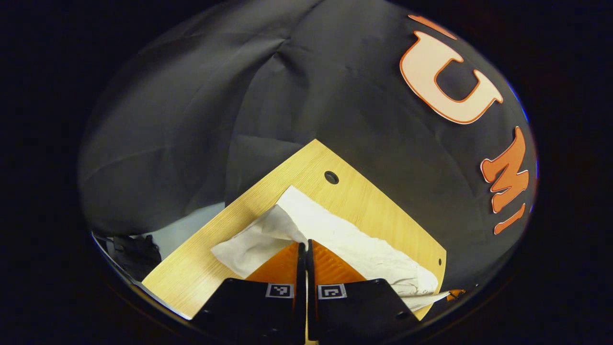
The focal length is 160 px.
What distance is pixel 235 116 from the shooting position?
45.3 centimetres

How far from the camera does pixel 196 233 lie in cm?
21.9

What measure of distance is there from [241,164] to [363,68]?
621 mm

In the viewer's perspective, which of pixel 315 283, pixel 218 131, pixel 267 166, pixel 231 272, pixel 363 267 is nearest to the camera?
pixel 315 283

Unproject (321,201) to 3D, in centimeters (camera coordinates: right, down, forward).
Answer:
(4.3, 8.4, 43.8)

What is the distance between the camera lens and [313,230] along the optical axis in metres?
0.350

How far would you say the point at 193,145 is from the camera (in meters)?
0.414

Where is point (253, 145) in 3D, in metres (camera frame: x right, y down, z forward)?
(-0.214, -0.137, 0.578)

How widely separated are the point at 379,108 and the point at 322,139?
26.4cm

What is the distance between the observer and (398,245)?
0.465m

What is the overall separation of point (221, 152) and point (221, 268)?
0.499 m

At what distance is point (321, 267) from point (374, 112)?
51.3 cm

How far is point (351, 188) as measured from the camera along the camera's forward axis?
1.797ft

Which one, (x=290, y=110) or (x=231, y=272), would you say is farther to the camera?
(x=290, y=110)

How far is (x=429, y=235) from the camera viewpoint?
0.629 meters

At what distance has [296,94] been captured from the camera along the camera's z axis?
46.0 centimetres

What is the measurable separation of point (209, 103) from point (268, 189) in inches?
13.44

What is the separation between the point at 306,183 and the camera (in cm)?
45.5

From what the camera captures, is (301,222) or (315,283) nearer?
(315,283)

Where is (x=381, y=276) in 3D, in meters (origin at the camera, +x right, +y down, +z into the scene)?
(0.231, 0.350, 0.329)

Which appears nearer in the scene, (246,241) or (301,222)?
(246,241)

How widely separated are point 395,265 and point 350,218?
0.274 metres

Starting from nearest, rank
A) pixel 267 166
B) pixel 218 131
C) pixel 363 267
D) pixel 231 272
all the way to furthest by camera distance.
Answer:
pixel 231 272 → pixel 363 267 → pixel 218 131 → pixel 267 166
